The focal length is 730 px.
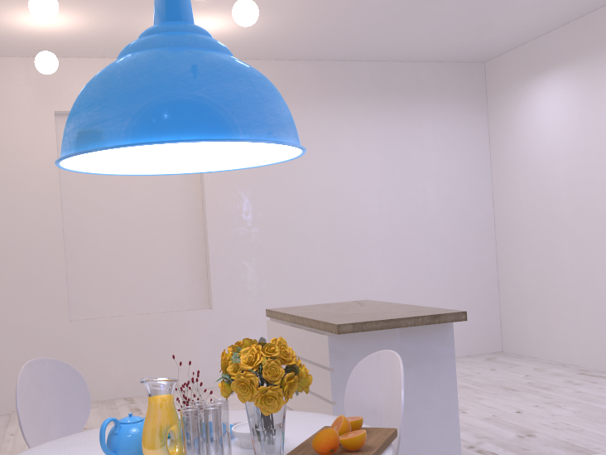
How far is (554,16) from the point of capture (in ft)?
20.1

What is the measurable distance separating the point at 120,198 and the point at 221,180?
2.97ft

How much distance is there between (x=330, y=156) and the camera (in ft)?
22.8

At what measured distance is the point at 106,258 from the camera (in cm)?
639

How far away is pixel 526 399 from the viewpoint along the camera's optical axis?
17.2 ft

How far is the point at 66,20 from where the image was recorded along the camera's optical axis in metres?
5.30

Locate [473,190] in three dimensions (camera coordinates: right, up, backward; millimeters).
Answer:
(1705, 371, -7435)

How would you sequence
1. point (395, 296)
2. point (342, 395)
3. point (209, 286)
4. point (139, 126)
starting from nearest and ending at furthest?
1. point (139, 126)
2. point (342, 395)
3. point (209, 286)
4. point (395, 296)

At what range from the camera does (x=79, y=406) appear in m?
2.87

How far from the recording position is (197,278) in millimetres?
6638

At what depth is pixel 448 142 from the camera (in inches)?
290

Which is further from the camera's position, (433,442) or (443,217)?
(443,217)

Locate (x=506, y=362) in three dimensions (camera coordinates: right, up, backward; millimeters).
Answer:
(1886, -1254, -6809)

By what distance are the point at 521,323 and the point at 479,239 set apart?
0.92 metres

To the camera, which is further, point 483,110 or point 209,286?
point 483,110

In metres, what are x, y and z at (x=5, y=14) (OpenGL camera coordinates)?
(-2.05, 1.46, -5.09)

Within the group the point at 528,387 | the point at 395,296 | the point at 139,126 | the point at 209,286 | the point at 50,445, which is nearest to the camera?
the point at 139,126

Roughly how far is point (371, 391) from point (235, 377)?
790 millimetres

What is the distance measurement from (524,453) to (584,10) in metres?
3.76

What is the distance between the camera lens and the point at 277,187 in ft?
22.2

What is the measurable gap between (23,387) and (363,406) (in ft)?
4.01

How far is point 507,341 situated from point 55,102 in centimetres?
483

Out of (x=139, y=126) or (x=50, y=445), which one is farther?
(x=50, y=445)
